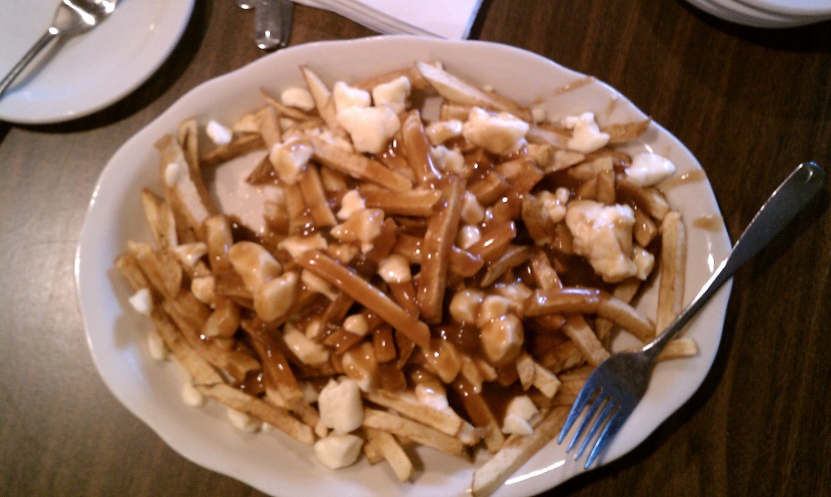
Set the gripper width for the fork handle at <751, 242>: how wide is it? [cm]
Answer: 1.2 cm
longest dimension the fork handle at <751, 242>
[cm]
Answer: 13.0 cm
what depth is the silver fork on plate at <636, 366> at
[cm]
Answer: 27.3 cm
Compare the depth of the crispy fry at <439, 251> and the fork handle at <751, 242>; which is closer to the camera?
Answer: The crispy fry
How much is the width of the white cheese curd at <603, 237>? [cm]
Answer: 3.2 cm
Ignore everything else; how wide is the crispy fry at <439, 251>? [cm]
Answer: 1.2 cm
Whats the length of the crispy fry at <439, 251>
[cm]
Answer: 7.4 cm
